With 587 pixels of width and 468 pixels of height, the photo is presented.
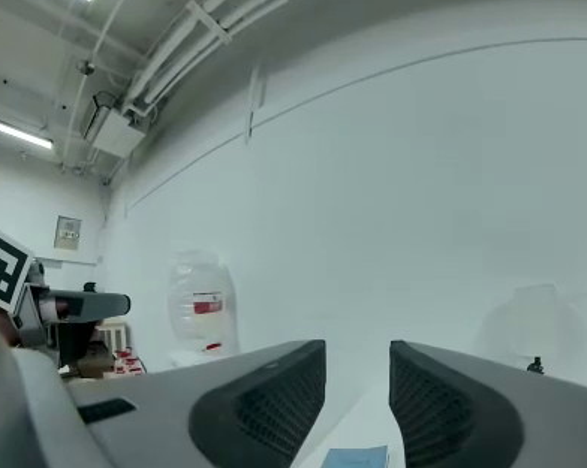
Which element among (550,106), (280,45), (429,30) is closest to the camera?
(550,106)

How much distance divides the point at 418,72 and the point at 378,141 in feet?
1.405

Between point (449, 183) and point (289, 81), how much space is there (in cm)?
126.1

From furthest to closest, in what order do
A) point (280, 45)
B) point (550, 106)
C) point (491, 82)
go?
point (280, 45) > point (491, 82) > point (550, 106)

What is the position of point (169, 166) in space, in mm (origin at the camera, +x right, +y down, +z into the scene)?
(-1262, -653, 2223)

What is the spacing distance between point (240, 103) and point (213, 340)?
162.5cm

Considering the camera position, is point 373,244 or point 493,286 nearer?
point 493,286

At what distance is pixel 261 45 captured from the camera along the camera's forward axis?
1798 mm

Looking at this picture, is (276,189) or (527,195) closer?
(527,195)

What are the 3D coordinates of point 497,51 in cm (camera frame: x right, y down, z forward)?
(86.5, -87.0, 57.7)

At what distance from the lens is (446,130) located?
69.6 centimetres

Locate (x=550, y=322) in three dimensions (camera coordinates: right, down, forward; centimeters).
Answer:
(61.6, 23.7, 30.9)

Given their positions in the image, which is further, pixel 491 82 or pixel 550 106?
pixel 491 82

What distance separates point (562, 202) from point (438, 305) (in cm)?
57.0

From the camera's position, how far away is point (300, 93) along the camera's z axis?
1.257 m

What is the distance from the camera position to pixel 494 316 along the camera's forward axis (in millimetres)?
499

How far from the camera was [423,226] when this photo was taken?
0.701 meters

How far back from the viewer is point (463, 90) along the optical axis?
67.0 cm

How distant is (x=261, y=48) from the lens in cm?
177.7

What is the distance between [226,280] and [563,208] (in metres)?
1.546

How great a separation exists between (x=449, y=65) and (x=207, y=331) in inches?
68.60

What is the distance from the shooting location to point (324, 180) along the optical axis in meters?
1.011

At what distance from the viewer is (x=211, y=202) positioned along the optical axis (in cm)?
155.4
